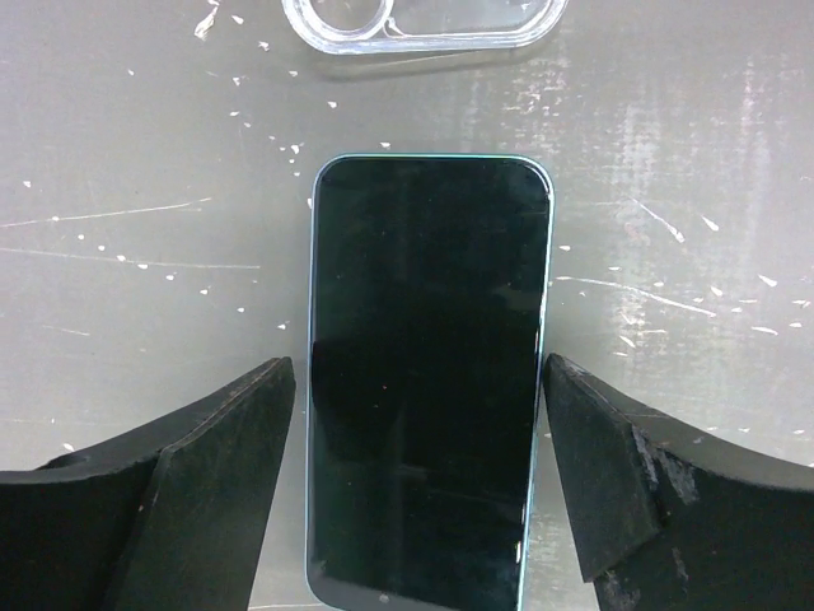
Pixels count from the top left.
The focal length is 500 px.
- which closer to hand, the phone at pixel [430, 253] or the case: the phone
